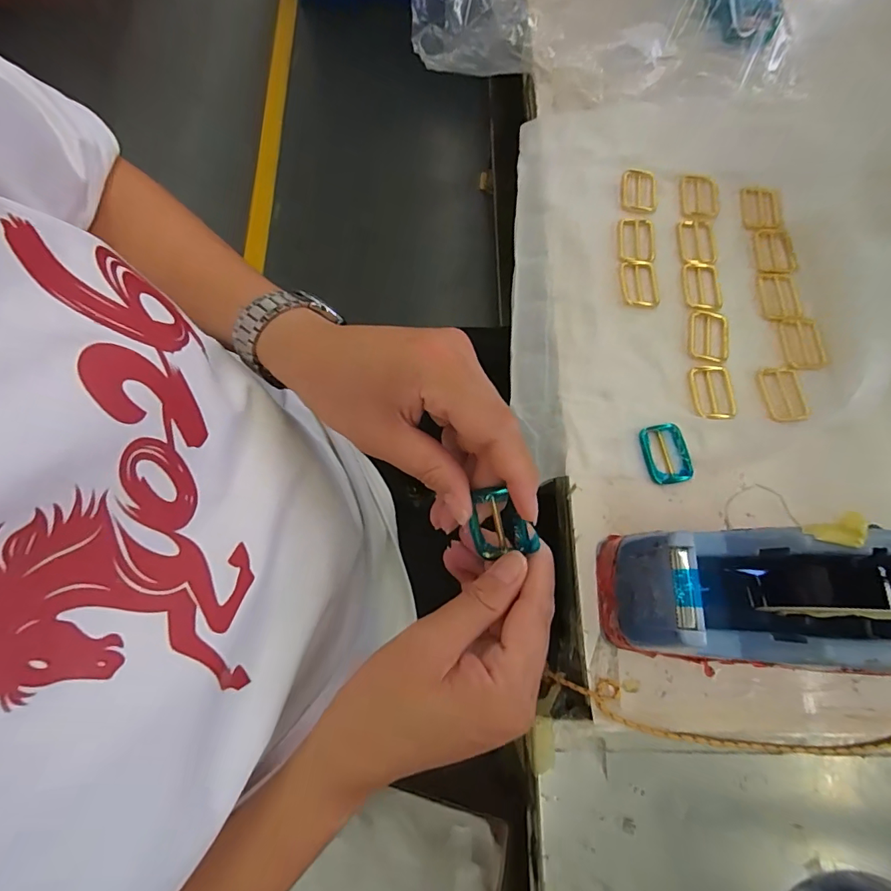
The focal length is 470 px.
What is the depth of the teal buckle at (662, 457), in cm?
34.7
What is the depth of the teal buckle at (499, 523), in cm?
26.2
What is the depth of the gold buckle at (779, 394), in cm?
36.0
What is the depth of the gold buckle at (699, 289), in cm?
39.1
